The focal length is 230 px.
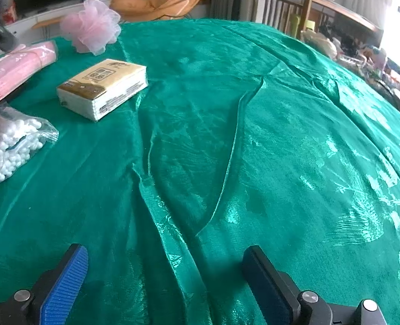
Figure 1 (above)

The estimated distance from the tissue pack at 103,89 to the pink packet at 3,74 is 5.3 inches.
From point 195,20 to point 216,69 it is 13.1 inches.
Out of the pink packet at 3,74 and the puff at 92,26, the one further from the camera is the puff.
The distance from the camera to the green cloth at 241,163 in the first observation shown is 6.7 inches.
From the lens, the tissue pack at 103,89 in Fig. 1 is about 7.3 inches away.
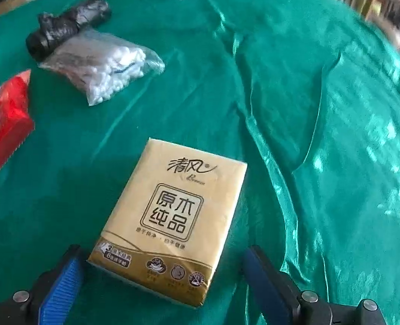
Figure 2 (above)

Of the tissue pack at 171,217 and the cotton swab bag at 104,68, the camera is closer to the tissue pack.
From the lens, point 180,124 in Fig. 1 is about 7.6 inches away.
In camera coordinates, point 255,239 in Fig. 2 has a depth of 4.9 inches.
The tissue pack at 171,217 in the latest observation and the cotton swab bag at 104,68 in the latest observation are 4.7 inches apart.
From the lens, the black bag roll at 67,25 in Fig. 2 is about 8.0 inches away.
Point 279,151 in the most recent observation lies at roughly 6.1 inches from the camera.
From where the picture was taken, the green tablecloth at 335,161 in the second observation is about 6.2 inches away.
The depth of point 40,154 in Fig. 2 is 5.6 inches.
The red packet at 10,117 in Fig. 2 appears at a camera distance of 4.6 inches.
